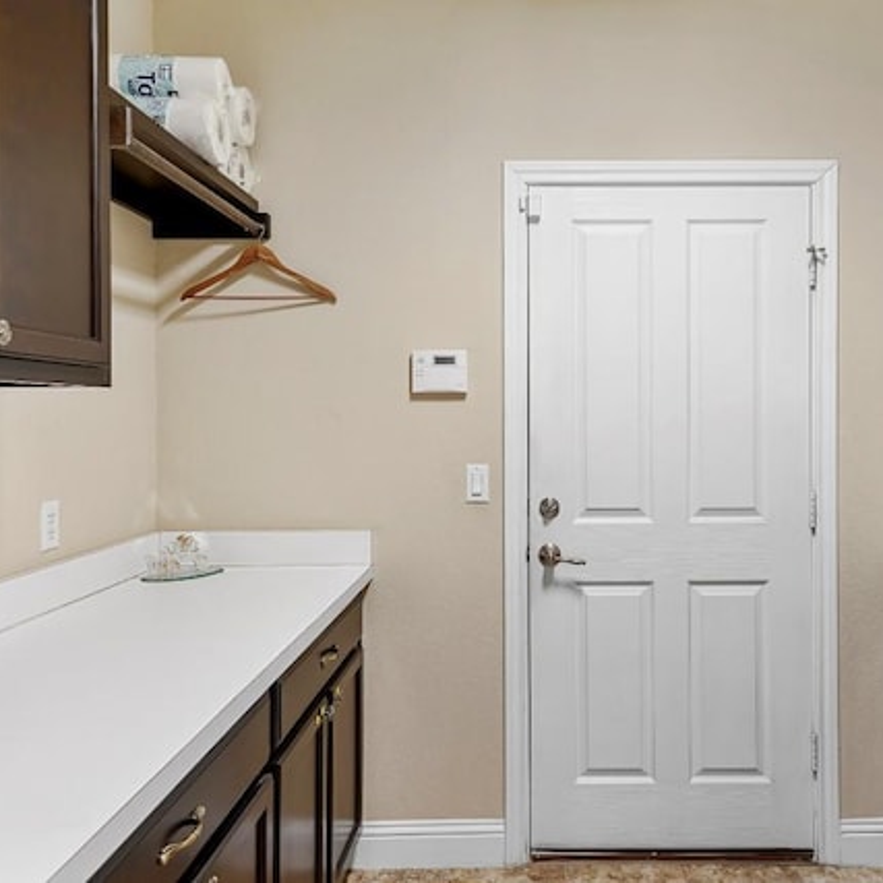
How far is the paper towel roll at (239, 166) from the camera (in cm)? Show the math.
Endpoints: (228, 158), (259, 181)
Physical size ≈ 10.9 cm
Size in the image = √((259 - 228)² + (181 - 158)²) = 39 px
Focal length ≈ 820 px
Depth = focal length × physical size / size in the image = 820 × 10.9 / 39 = 229.2 cm
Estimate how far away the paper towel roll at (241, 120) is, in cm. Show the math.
Endpoints: (243, 86), (243, 147)
Physical size ≈ 16.8 cm
Size in the image = 147 - 86 = 61 px
Depth = focal length × physical size / size in the image = 820 × 16.8 / 61 = 225.8 cm
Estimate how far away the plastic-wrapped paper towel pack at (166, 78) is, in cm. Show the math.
Endpoints: (113, 75), (231, 75)
Physical size ≈ 29.4 cm
Size in the image = 231 - 113 = 118 px
Depth = focal length × physical size / size in the image = 820 × 29.4 / 118 = 204.3 cm
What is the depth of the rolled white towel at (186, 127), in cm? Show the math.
Endpoints: (133, 97), (225, 167)
Physical size ≈ 28.6 cm
Size in the image = √((225 - 133)² + (167 - 97)²) = 116 px
Depth = focal length × physical size / size in the image = 820 × 28.6 / 116 = 202.2 cm
